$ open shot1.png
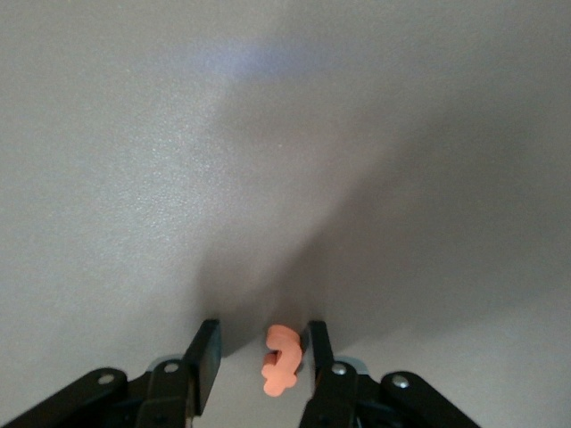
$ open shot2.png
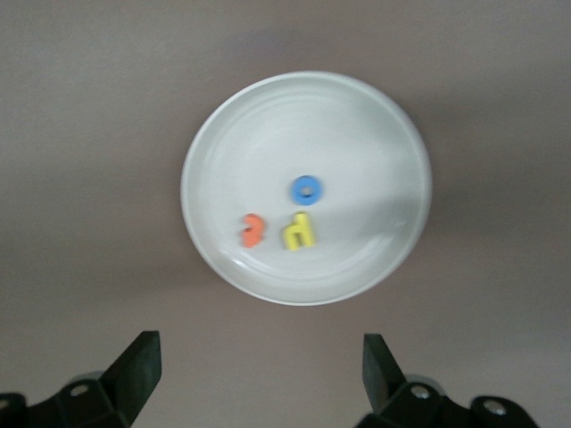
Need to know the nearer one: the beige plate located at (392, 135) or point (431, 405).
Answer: Point (431, 405).
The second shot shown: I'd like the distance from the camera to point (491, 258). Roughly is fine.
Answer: 32 cm.
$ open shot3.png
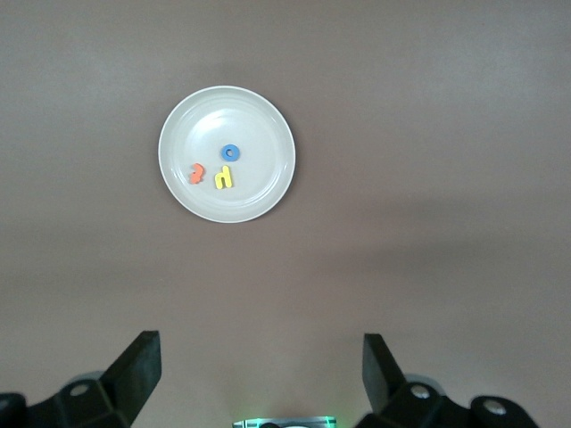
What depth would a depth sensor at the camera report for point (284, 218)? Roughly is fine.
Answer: 55 cm.
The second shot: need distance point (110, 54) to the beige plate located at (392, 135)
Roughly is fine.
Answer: 23 cm.
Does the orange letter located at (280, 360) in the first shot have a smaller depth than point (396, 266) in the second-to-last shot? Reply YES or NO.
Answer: YES.
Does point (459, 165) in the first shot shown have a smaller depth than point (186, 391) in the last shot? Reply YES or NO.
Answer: YES.
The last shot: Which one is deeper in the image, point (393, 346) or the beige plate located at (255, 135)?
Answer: Point (393, 346).
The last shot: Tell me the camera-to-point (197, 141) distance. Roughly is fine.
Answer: 52 cm.
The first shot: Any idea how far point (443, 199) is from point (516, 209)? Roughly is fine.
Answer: 3 cm.
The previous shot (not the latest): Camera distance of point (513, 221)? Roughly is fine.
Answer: 31 cm.
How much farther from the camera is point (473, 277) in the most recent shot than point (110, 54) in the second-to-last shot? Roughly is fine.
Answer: 32 cm.
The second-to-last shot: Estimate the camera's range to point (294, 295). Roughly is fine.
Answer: 32 cm.
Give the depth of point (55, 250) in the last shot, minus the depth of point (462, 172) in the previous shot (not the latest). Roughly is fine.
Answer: 26 cm.
